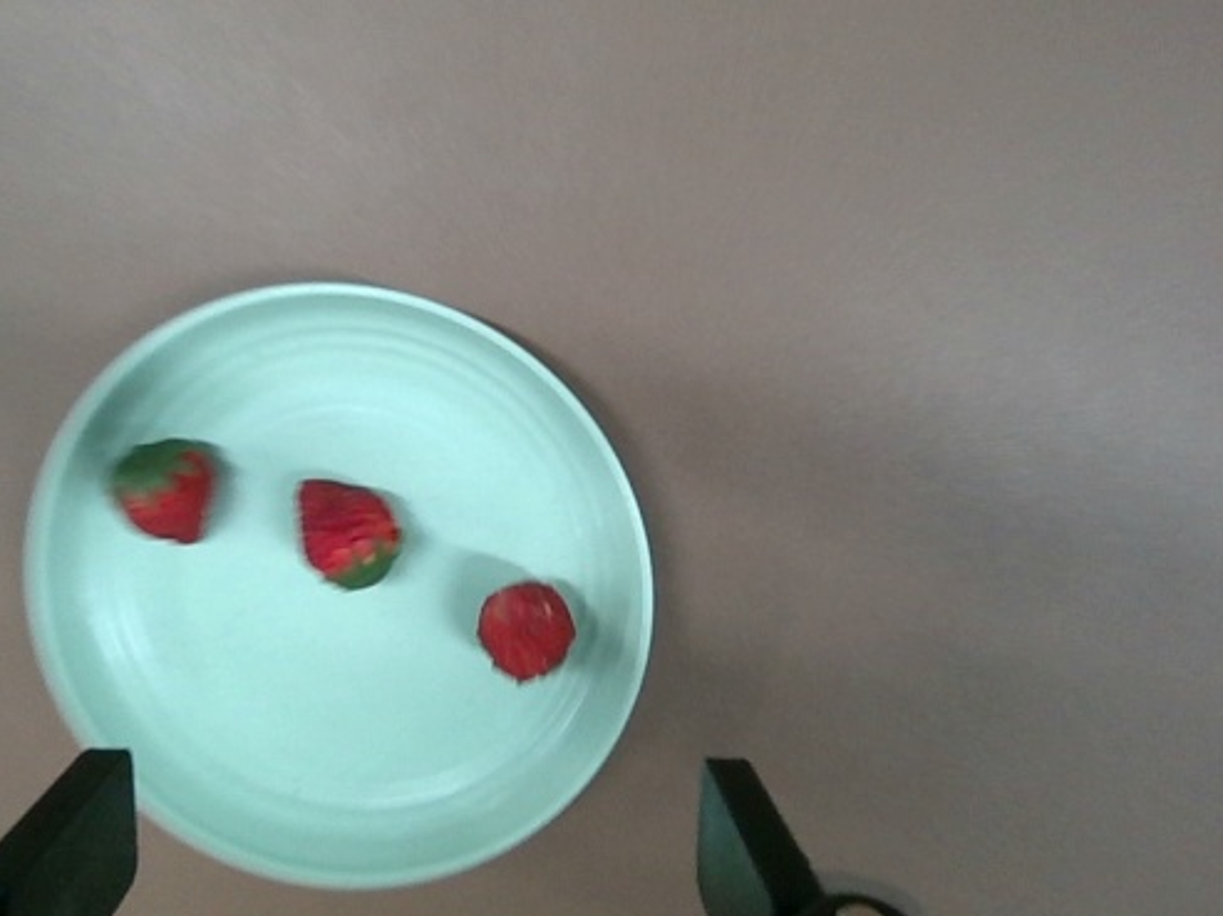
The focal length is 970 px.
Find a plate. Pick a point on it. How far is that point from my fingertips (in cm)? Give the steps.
Where the fingertips would meet: at (418, 811), depth ≈ 16.4 cm
Plate: at (249, 760), depth ≈ 33.6 cm
Forward = object depth - fingertip depth = 33.6 - 16.4 = 17.2 cm
Right of the fingertips ≈ -7.0 cm
Down from the fingertips ≈ 4.7 cm
Total distance = sqrt(forward^2 + right^2 + down^2) = sqrt(17.2^2 + (-7.0)^2 + 4.7^2) = 19.2 cm
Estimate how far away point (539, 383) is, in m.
0.288
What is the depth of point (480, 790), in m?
0.324
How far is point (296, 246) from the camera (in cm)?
30.9
